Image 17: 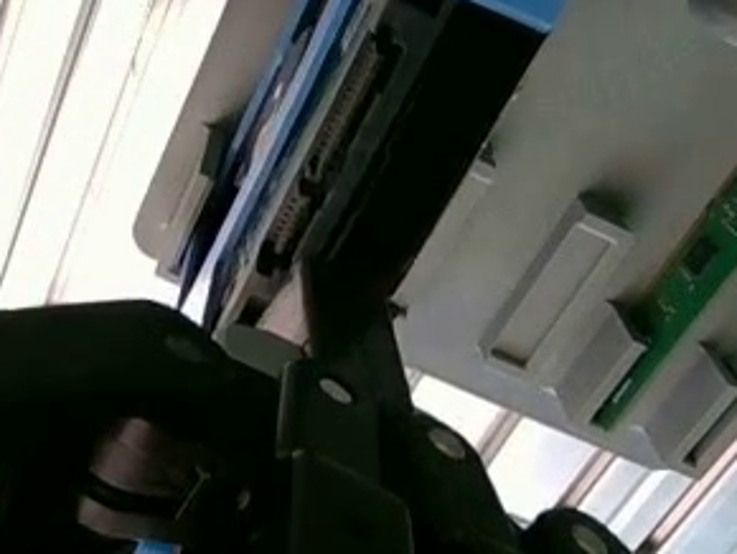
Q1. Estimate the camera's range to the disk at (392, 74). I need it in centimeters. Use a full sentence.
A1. Judging by eye, the disk at (392, 74) is 14.3 centimetres from the camera.

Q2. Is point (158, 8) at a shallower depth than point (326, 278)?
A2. no

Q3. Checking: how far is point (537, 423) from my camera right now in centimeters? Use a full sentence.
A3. Relative to the camera, point (537, 423) sits at a depth of 35.1 centimetres.

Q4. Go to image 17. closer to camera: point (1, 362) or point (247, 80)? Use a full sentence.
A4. Comparing point (1, 362) and point (247, 80), the smaller distance from the camera belongs to point (1, 362).

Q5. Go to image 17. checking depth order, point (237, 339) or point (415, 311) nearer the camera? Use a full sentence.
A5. Of point (237, 339) and point (415, 311), the lower depth value goes to point (237, 339).

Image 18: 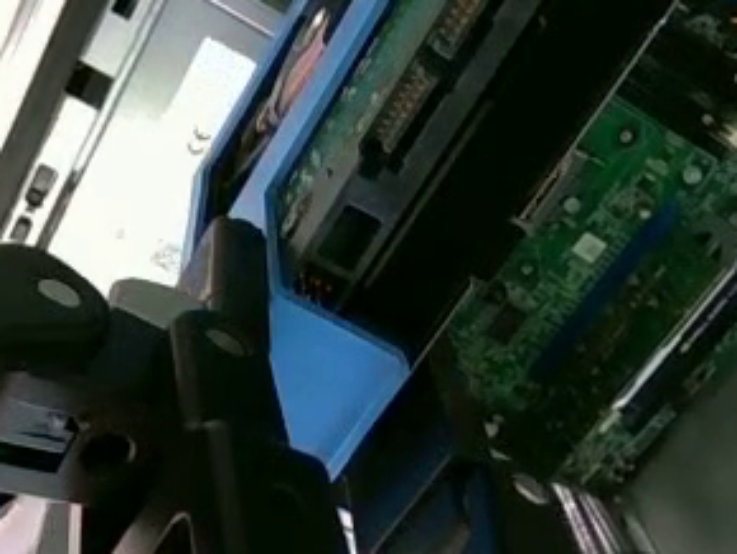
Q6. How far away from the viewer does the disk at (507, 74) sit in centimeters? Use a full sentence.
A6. From the viewpoint of this photo, the disk at (507, 74) is 13.1 centimetres away.

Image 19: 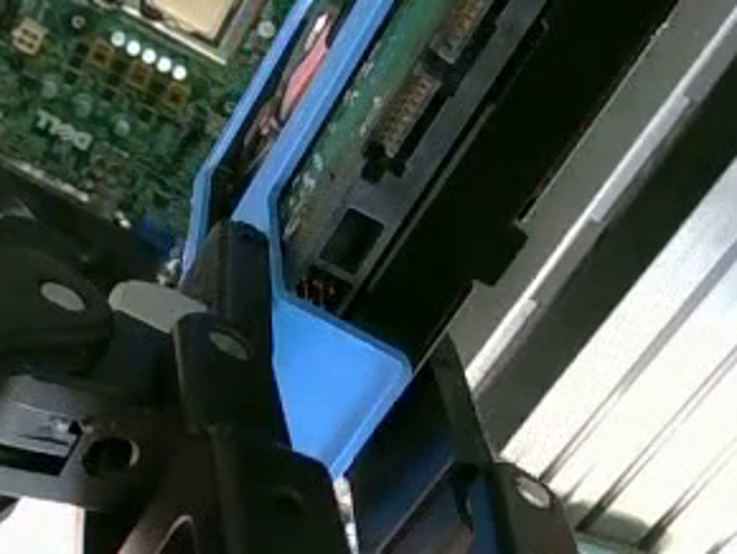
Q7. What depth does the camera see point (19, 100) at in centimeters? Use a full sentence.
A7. Point (19, 100) sits 44.5 centimetres from the camera.

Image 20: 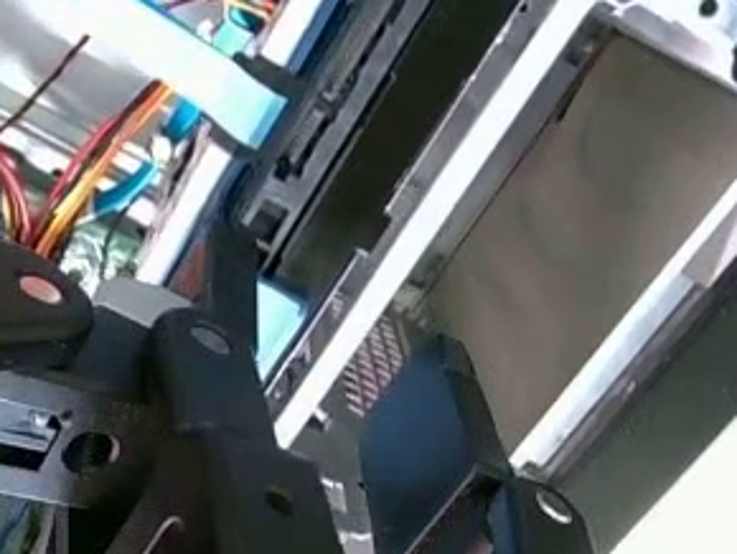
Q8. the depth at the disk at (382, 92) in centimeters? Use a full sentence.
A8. The camera sees the disk at (382, 92) at a depth of 18.2 centimetres.

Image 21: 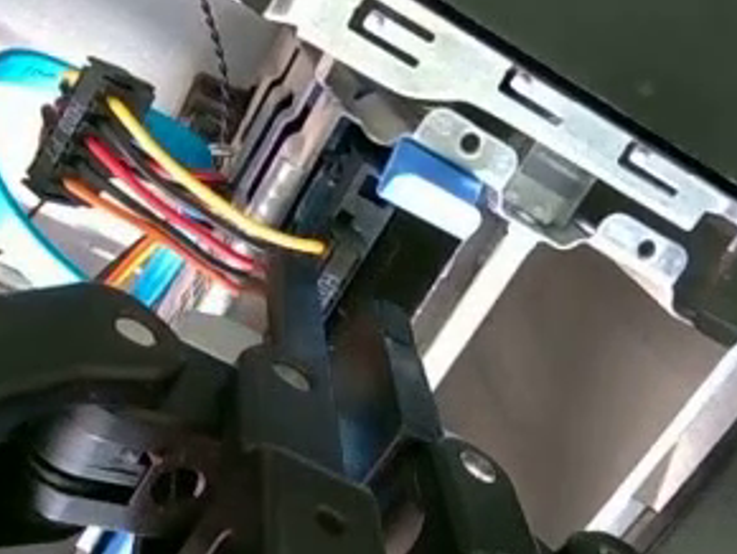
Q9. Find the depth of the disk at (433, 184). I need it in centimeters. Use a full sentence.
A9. The camera is separated from the disk at (433, 184) by 16.6 centimetres.

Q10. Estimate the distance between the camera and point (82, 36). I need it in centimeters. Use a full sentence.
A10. The estimated depth of point (82, 36) from the camera is 30.6 centimetres.

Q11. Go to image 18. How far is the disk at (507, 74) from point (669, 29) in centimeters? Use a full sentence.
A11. Point (669, 29) lies at a distance from the disk at (507, 74) of about 35.8 centimetres.

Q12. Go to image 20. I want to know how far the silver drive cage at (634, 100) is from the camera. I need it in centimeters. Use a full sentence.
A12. Judging by eye, the silver drive cage at (634, 100) is 27.4 centimetres from the camera.

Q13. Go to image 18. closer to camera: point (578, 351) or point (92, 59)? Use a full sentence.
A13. Weighing point (578, 351) against point (92, 59) for camera distance, the nearer is point (92, 59).

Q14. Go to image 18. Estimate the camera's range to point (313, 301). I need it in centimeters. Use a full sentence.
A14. From where the picture was taken, point (313, 301) is about 13.9 centimetres away.

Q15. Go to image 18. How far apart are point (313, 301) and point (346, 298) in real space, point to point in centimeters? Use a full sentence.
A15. Measured in 3D, the distance from point (313, 301) to point (346, 298) is 0.5 centimetres.

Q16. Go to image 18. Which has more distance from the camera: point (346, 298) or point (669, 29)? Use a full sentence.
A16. Between point (669, 29) and point (346, 298), the object deeper in the scene is point (669, 29).

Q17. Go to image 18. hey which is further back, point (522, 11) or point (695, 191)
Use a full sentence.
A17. Comparing point (522, 11) with point (695, 191), the object at greater depth is point (695, 191).

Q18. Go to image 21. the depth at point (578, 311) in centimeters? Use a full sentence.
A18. The distance from the camera to point (578, 311) comes out to 27.1 centimetres.

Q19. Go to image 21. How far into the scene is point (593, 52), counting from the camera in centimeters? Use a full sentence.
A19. Point (593, 52) appears at a camera distance of 15.1 centimetres.

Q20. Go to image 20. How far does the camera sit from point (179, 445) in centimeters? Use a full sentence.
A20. Measured from the camera, point (179, 445) is 9.6 centimetres away.

